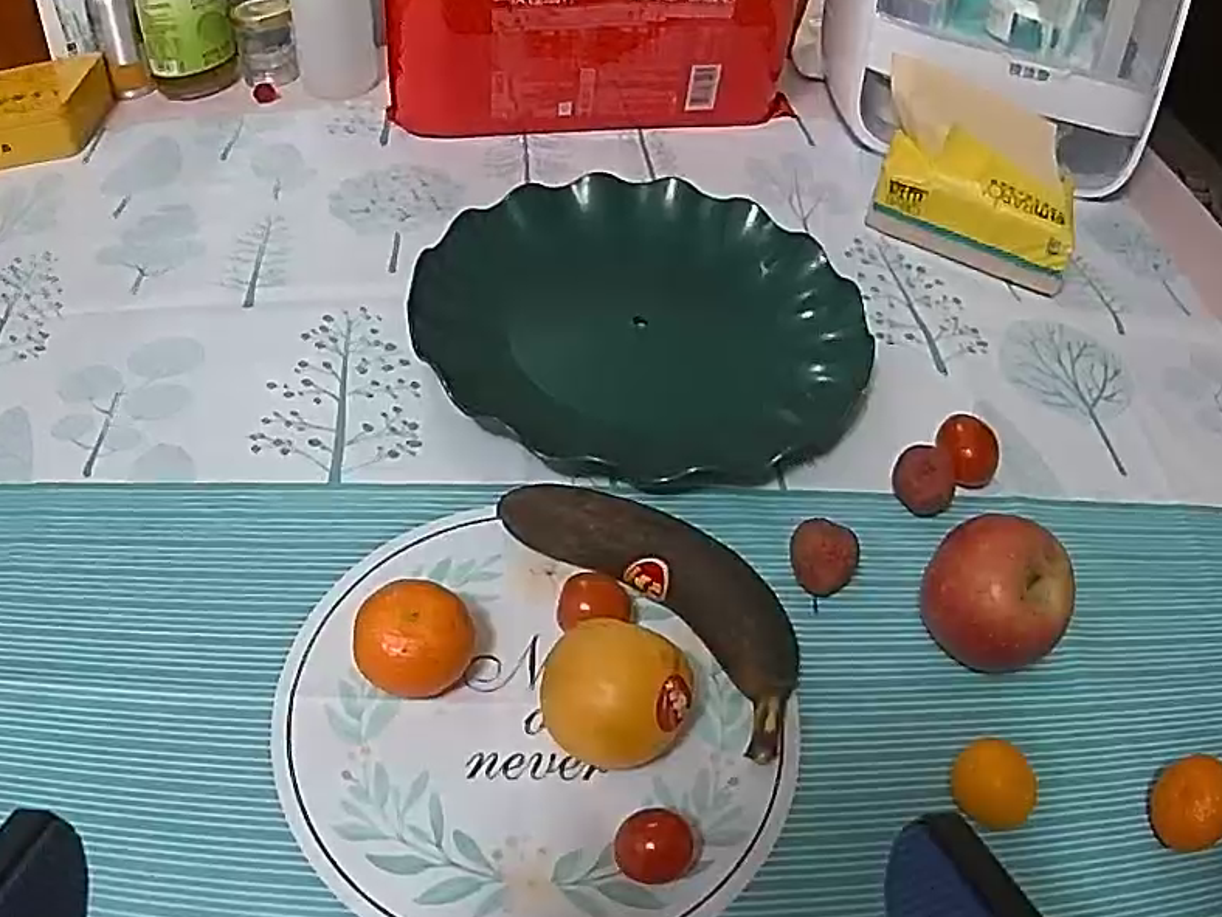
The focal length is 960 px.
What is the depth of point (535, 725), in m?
0.36
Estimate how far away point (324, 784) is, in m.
0.35
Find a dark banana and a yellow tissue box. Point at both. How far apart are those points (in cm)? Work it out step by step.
Dark banana: at (666, 559), depth ~ 37.0 cm
Yellow tissue box: at (11, 118), depth ~ 61.8 cm
Gap in the image plane ~ 54.6 cm
Depth gap = 61.8 - 37.0 = 24.8 cm
Distance = sqrt(gap in the image plane**2 + depth gap**2) = sqrt(54.6**2 + 24.8**2) = 60.0 cm
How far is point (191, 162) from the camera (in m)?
0.63
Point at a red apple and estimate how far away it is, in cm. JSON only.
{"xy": [1002, 581], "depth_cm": 32.9}
